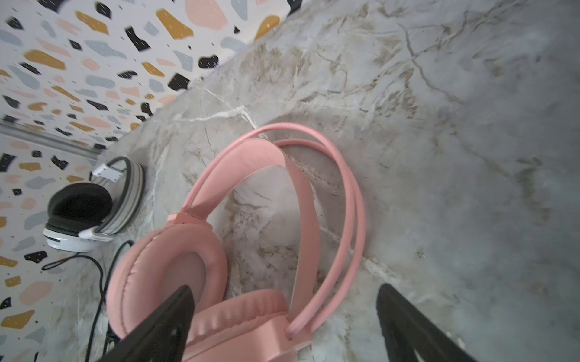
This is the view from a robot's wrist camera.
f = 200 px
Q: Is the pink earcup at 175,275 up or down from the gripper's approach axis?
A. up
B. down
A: B. down
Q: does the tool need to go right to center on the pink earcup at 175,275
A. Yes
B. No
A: B. No
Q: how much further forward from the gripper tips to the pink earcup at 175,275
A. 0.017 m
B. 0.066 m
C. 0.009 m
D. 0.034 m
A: B. 0.066 m
